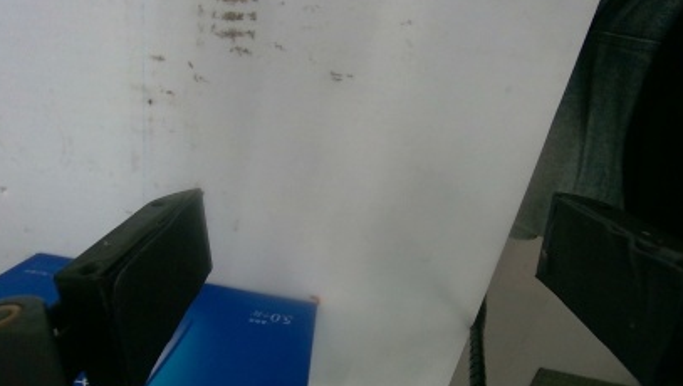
1. Tell me the distance from the viewpoint to the blue box seen at (234, 344). Report lengths in centimetres.
25.7
2. Which is nearer to the camera, would you say: the spot at pixel (594, 234) or the sheet seen at (359, 160)?
spot at pixel (594, 234)
3. How long would a straight line from the spot at pixel (220, 266) to the sheet seen at (359, 160) be, in centimetres?
15.0
4. Say whether the spot at pixel (514, 188) sits closer to the lens than the spot at pixel (339, 356) does. True or false?
true
5. Does the spot at pixel (343, 292) sit beyond the 40 centimeters mark from the camera? True or false?
false
6. depth from camera for the spot at pixel (522, 98)
Report lengths in centimetres.
26.2
